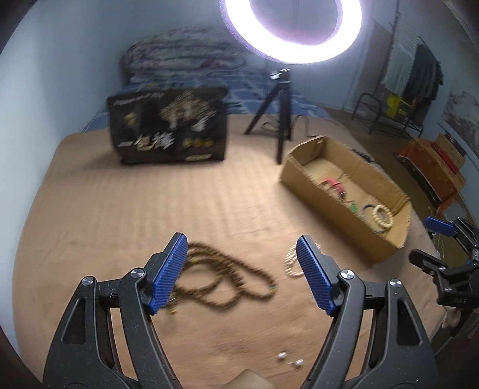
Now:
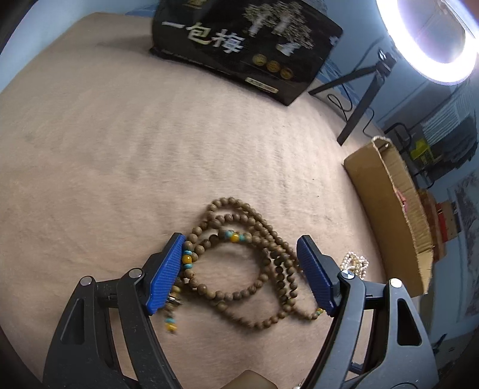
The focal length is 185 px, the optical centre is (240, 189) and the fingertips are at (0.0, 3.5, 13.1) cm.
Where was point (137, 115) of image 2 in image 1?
[131, 214]
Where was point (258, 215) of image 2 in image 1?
[209, 245]
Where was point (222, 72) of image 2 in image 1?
[170, 160]
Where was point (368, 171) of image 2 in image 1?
[296, 179]
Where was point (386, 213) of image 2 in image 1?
[324, 203]
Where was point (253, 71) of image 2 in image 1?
[188, 151]
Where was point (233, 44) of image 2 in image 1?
[167, 140]
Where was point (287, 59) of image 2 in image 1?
[205, 131]
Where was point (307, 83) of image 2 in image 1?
[224, 139]
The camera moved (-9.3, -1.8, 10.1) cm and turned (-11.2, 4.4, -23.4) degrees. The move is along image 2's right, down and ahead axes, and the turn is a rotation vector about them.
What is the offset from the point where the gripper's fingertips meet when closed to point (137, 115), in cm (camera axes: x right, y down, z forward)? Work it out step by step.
Same point in image 1: (131, 214)
Lens distortion: too large to triangulate
Depth by eye ~ 13.8 cm
Right of the camera ~ -9.2 cm
Down from the camera ~ -6.6 cm
From the fingertips = (right, down, depth) - fingertips = (-9.2, -6.6, 13.8) - (0.0, 3.5, 13.1) = (-9.2, -10.1, 0.7) cm
Between the fingers? no
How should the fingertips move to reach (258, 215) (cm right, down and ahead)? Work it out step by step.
Same point in image 1: (209, 245)
Lens distortion: small
Without the rotation = (209, 245) rotated by (11.2, -4.4, 23.4) degrees = (183, 190)
Parallax in x = 183 - 258 = -75 px
Pixels from centre = 183 - 240 = -57 px
Depth = (focal length * move right - pixels from centre * move ahead) / parallax = (185 * (-9.3) - (-57) * 10.1) / (-75) = (-1720.5 - (-575.7)) / (-75) = -1144.8 / (-75) = 15.3 cm
Right of the camera = (x - centre x) * depth / focal length = (258 - 240) * 15.3 / 185 = 1.5 cm
Down from the camera = (y - centre y) * depth / focal length = (215 - 189) * 15.3 / 185 = 2.2 cm
From the fingertips = (right, down, depth) - fingertips = (1.5, 2.2, 15.3) - (0.0, 3.5, 13.1) = (1.5, -1.3, 2.2) cm
Between the fingers? no
